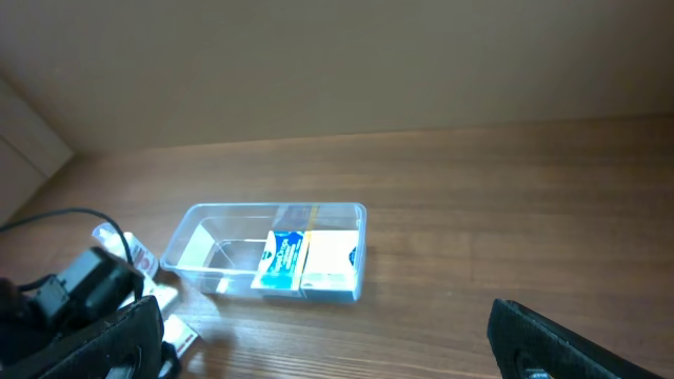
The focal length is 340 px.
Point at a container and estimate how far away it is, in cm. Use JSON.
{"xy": [251, 248], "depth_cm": 63.7}
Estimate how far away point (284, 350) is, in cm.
49.3
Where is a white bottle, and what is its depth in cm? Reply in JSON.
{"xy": [145, 262], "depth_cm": 62.1}
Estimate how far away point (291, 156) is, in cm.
80.9
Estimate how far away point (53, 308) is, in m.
0.334
